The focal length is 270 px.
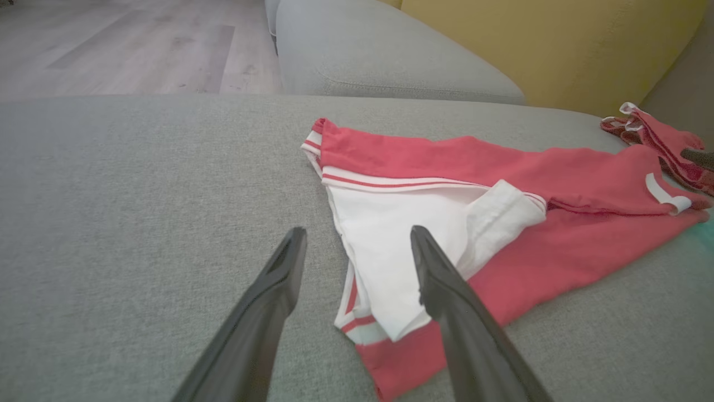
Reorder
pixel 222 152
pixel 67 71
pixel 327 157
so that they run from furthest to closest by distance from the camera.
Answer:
pixel 67 71 > pixel 222 152 > pixel 327 157

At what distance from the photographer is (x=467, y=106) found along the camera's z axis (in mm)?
406

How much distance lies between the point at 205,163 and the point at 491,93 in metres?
0.632

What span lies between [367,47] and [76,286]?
655 mm

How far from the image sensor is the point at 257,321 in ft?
0.217

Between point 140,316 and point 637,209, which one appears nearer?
point 140,316

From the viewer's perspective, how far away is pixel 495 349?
0.199 feet

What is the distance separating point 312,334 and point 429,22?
134.7cm

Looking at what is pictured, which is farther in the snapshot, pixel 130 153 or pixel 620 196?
pixel 620 196

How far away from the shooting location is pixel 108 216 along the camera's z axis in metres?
0.168

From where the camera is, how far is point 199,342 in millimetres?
130

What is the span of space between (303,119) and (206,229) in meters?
0.166

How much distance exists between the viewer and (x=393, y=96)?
553mm

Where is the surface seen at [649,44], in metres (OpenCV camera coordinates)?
(0.652, -0.375, 0.561)

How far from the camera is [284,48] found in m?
0.890

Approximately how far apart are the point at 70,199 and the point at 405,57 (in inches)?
24.67

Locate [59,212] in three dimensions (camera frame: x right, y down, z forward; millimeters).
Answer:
(-191, 0, 166)

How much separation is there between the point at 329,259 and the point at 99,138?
0.231m

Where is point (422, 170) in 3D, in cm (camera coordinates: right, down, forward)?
(5.3, -3.4, 22.0)

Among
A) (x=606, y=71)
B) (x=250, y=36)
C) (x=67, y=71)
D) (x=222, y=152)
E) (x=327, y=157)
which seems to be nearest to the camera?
(x=327, y=157)

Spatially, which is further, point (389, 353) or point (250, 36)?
point (250, 36)

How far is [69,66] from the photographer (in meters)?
1.106

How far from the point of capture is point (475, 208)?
169 mm
